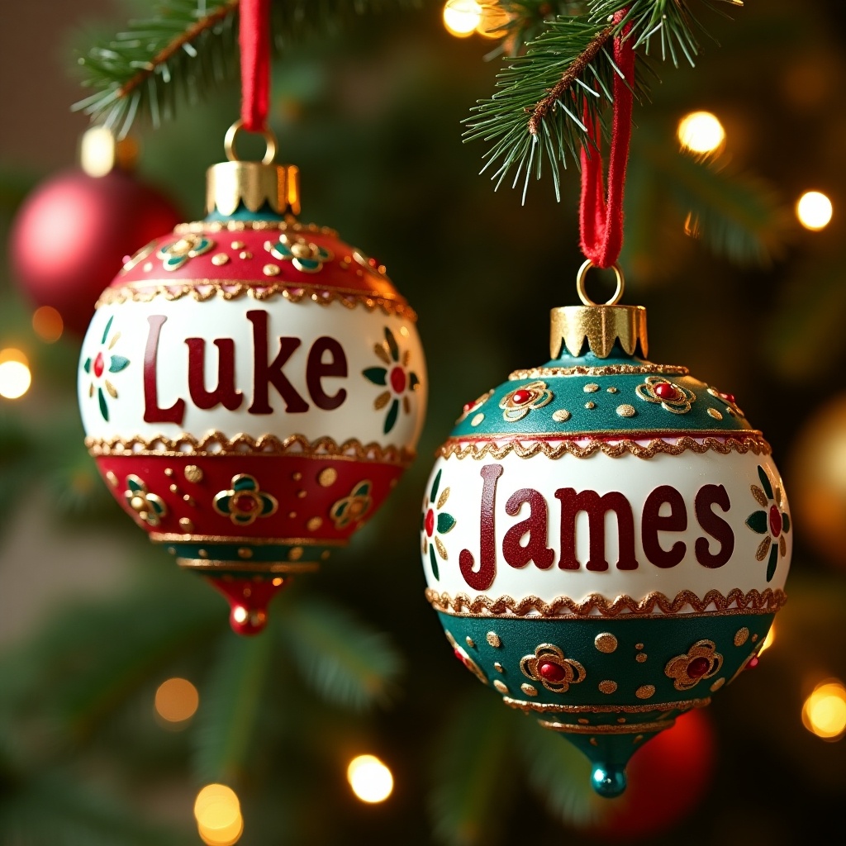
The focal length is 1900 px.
closer one? the gold ornament cap at (598,323) / the red bauble in background at (82,238)
=> the gold ornament cap
Before I do anything, I need to know how wide the gold ornament cap at (598,323) is. [inches]
=> about 0.8 in
Measure longest side of the red velvet ribbon at (591,167). [inches]
=> about 2.2 in
